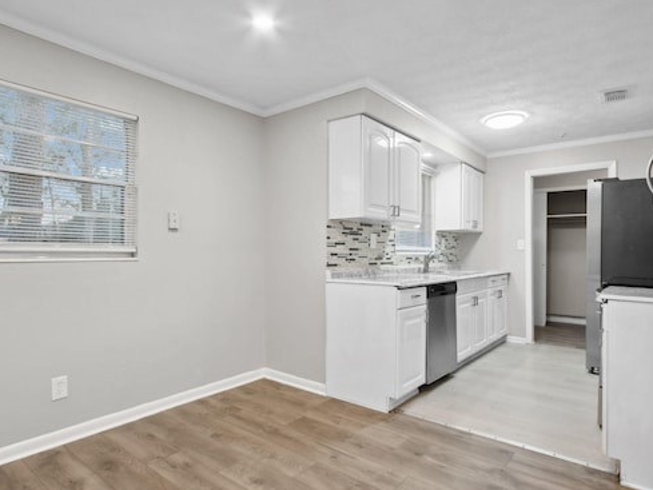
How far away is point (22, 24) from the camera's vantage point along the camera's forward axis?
2359 millimetres

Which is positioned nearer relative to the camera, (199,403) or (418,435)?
(418,435)

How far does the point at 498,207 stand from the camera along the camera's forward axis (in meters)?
5.44

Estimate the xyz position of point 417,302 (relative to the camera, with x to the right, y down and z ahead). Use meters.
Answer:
(0.70, 0.45, 3.13)

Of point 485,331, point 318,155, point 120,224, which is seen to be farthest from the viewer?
point 485,331

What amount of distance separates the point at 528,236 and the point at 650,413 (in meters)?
3.51

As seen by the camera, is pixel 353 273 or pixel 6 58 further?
pixel 353 273

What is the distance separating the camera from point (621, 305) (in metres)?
2.02

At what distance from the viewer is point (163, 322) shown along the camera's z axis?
2994 mm

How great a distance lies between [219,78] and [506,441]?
3217 millimetres

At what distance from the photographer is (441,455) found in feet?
7.48

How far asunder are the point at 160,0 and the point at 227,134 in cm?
136

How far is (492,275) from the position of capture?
4622mm

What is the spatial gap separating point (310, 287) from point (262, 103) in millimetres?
1684

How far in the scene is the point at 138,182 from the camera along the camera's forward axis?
9.46 ft

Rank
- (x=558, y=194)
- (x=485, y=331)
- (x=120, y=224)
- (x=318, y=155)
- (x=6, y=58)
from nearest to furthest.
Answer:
(x=6, y=58) < (x=120, y=224) < (x=318, y=155) < (x=485, y=331) < (x=558, y=194)

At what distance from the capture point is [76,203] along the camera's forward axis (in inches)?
103

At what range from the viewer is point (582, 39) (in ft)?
8.44

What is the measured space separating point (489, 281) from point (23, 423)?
4.29 m

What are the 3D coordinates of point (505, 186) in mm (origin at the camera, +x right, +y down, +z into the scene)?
(2366, -770, 5389)

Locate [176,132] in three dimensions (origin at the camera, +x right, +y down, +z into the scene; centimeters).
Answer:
(-114, -85, 314)

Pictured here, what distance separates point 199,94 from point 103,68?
2.37 ft

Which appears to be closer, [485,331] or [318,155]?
[318,155]
